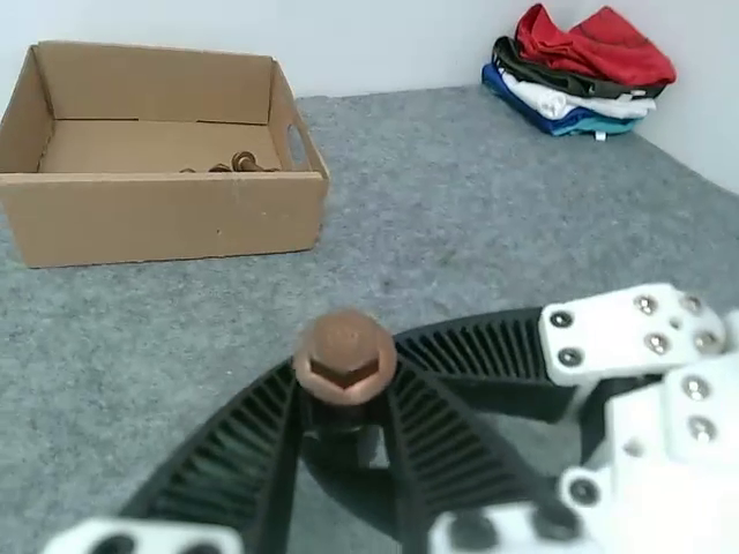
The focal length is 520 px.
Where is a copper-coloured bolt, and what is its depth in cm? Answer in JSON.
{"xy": [344, 360], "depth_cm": 10.3}
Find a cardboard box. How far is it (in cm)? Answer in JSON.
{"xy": [106, 120], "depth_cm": 45.0}
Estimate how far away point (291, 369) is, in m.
0.11
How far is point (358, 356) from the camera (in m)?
0.10
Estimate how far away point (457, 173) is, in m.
0.52
